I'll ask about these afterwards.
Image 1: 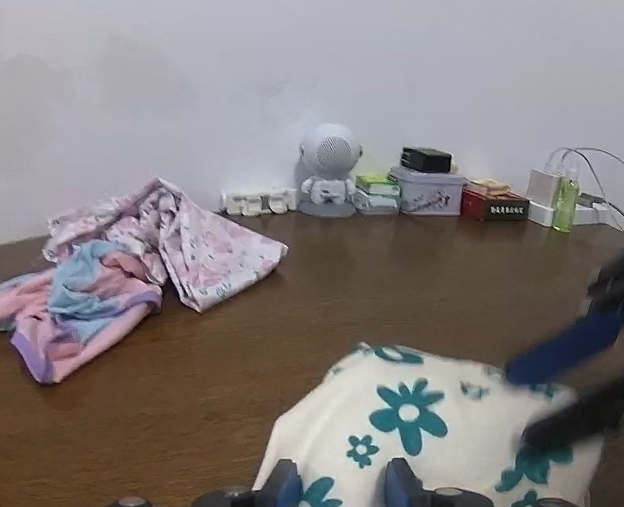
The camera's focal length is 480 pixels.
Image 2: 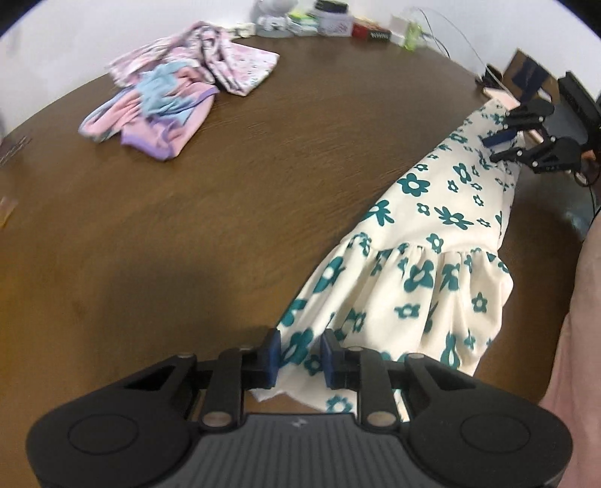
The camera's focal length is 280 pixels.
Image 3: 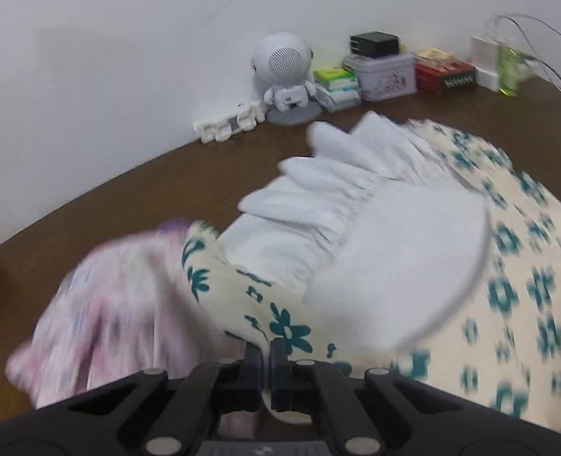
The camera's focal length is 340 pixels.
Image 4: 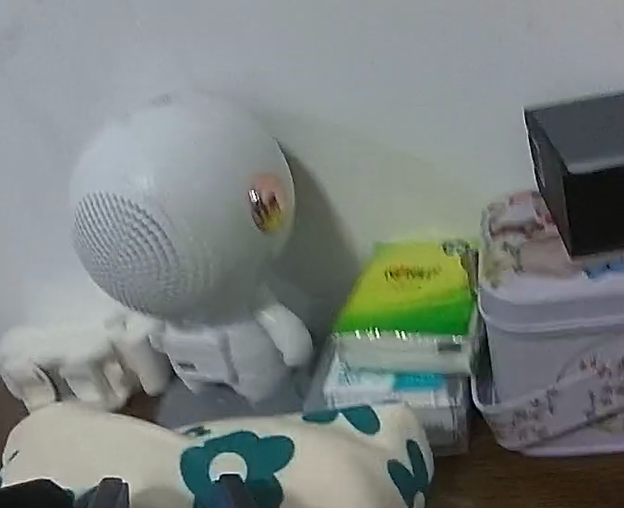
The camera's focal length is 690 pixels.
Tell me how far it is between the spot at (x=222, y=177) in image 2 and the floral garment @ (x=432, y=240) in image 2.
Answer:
~18.5 centimetres
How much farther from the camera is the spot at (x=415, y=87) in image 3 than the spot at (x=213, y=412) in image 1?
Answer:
21.9 centimetres
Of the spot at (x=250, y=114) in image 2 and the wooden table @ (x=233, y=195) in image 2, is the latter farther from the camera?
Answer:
no
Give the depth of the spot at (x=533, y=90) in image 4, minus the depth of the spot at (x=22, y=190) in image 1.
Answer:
-38.1 centimetres
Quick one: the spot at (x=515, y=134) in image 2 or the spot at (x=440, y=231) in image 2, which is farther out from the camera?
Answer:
the spot at (x=515, y=134) in image 2
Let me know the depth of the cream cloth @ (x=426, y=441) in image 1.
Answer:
~15.8 centimetres
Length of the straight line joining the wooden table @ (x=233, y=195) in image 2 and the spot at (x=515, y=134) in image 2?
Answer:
~38.8 centimetres
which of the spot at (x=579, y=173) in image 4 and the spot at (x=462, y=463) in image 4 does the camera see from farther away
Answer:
the spot at (x=462, y=463) in image 4
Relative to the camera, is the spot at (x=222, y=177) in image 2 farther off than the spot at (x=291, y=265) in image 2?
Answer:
yes
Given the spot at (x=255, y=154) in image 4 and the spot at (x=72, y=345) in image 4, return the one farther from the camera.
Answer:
the spot at (x=72, y=345) in image 4
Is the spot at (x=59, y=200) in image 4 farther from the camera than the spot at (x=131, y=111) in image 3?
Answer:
no
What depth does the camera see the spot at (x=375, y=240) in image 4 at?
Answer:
~27.9 centimetres
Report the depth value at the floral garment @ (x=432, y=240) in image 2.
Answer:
~19.9 centimetres
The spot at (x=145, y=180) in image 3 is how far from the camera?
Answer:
~43.7 centimetres
